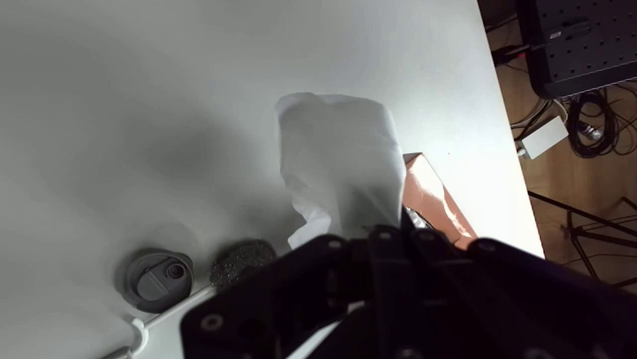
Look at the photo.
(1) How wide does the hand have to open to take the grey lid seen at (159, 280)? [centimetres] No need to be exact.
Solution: 9 centimetres
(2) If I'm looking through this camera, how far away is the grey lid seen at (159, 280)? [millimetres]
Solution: 484 millimetres
